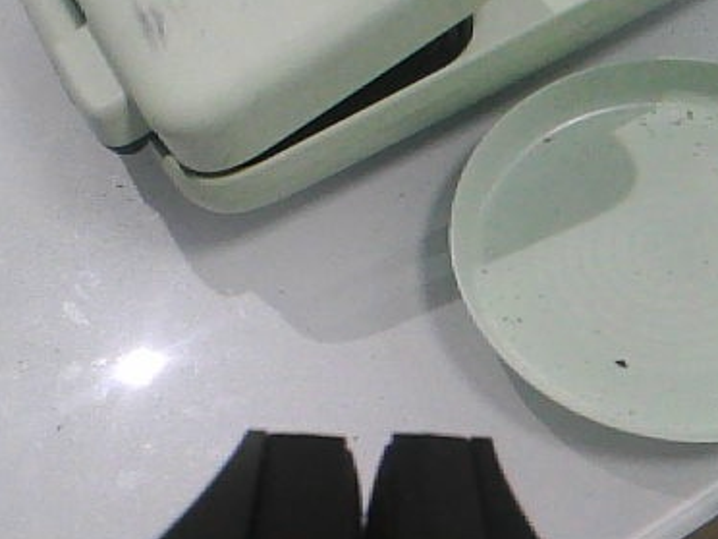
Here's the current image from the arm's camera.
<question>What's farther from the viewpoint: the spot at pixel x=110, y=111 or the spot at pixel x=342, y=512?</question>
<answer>spot at pixel x=110, y=111</answer>
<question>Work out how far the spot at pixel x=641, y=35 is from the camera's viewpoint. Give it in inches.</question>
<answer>18.2</answer>
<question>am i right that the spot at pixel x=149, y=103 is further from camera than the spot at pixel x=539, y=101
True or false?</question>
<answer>False.</answer>
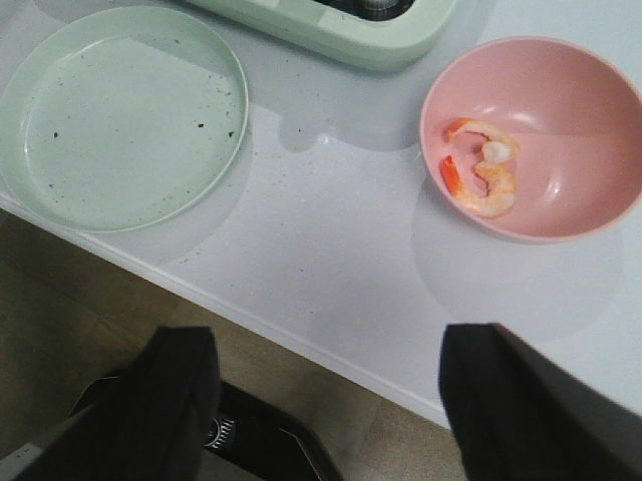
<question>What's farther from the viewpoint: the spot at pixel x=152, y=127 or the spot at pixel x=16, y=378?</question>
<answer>spot at pixel x=16, y=378</answer>
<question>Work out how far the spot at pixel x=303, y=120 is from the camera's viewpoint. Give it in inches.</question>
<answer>14.7</answer>
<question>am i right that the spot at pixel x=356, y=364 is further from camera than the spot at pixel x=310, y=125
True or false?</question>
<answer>False.</answer>
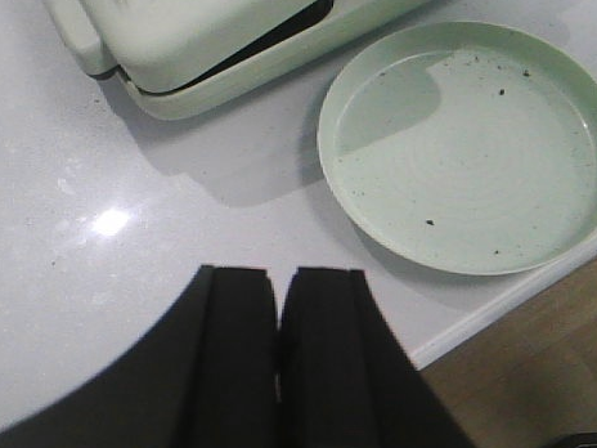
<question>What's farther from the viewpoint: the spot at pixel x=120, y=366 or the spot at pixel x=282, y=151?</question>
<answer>spot at pixel x=282, y=151</answer>
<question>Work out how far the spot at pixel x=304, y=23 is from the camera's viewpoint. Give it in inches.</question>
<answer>15.1</answer>
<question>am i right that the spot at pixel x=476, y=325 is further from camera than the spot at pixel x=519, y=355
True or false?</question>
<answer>False.</answer>
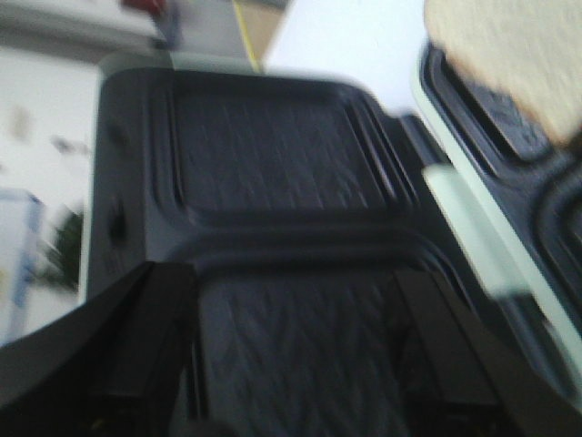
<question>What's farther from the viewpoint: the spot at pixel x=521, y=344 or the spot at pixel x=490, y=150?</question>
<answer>spot at pixel x=490, y=150</answer>
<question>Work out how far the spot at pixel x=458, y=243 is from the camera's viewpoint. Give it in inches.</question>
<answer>8.7</answer>
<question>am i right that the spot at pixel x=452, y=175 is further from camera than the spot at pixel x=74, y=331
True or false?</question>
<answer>True.</answer>
